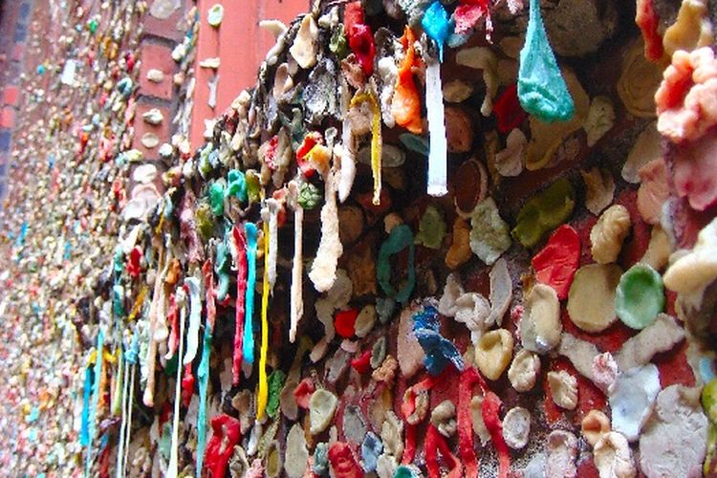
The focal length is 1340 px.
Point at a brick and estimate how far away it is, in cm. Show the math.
Position in the image: (157, 63)
Edges: (153, 42), (159, 97)
Size in pixels = √((159 − 153)² + (97 − 42)²) = 55 px
Actual size ≈ 6.2 cm
Depth = focal length × actual size ÷ size in pixels = 1340 × 6.2 ÷ 55 = 151.1 cm
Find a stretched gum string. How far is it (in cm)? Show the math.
Position in the image: (264, 330)
Edges: (262, 418), (268, 223)
Size in pixels = √((268 − 262)² + (418 − 223)²) = 195 px
Actual size ≈ 14.4 cm
Depth = focal length × actual size ÷ size in pixels = 1340 × 14.4 ÷ 195 = 99.0 cm
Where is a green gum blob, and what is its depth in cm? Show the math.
Position in the image: (385, 268)
Edges: (396, 300), (398, 226)
Size in pixels = √((398 − 396)² + (300 − 226)²) = 74 px
Actual size ≈ 5.1 cm
Depth = focal length × actual size ÷ size in pixels = 1340 × 5.1 ÷ 74 = 92.4 cm
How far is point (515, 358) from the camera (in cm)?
79.1
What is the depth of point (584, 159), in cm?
77.0
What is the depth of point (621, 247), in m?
0.739
